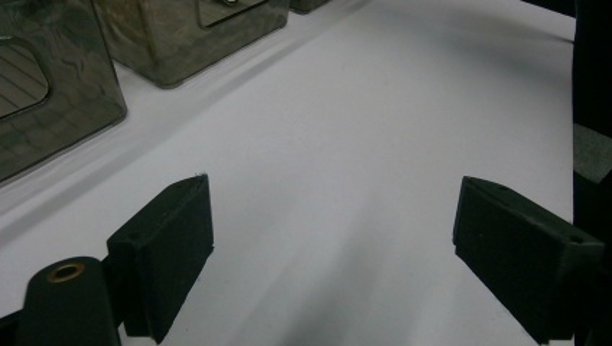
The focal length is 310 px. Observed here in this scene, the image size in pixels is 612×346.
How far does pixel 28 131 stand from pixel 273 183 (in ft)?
0.396

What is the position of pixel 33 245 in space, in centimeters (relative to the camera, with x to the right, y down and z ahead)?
(-11.9, 3.2, 13.6)

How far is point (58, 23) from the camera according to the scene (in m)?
0.137

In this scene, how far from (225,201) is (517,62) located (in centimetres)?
33.4

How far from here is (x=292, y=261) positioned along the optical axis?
0.490 ft

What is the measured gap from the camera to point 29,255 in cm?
13.3

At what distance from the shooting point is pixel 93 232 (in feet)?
0.472

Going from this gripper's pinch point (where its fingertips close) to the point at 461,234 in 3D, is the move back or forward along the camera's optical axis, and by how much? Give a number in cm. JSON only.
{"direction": "back", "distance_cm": 2.3}

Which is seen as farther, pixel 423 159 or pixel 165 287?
pixel 423 159

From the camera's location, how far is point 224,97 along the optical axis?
22.0cm

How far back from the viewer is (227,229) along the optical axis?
0.509ft

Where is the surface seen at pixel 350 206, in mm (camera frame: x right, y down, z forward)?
(24, 19, 175)

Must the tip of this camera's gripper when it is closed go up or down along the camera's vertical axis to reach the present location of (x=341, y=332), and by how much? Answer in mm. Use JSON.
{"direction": "down", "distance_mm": 60}

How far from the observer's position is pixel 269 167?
0.185 metres

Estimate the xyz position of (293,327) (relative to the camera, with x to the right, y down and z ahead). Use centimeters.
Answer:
(-0.5, 6.5, 13.1)

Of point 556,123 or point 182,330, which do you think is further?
point 556,123

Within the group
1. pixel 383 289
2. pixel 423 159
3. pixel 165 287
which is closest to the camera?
pixel 165 287

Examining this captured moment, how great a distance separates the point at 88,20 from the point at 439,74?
26.6 cm

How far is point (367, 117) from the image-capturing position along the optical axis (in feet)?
0.752

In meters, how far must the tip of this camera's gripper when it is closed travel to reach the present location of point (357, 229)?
0.060

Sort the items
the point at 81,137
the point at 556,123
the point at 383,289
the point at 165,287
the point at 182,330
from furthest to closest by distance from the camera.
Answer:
the point at 556,123 → the point at 81,137 → the point at 383,289 → the point at 182,330 → the point at 165,287

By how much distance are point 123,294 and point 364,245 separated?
0.119m

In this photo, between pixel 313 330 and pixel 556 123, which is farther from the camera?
pixel 556 123

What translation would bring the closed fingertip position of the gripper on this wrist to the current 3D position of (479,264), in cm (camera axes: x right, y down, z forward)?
(3.7, 1.7, -3.1)

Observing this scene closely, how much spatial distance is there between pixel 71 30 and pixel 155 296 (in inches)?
5.56

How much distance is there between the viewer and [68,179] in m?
0.160

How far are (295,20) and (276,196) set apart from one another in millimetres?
215
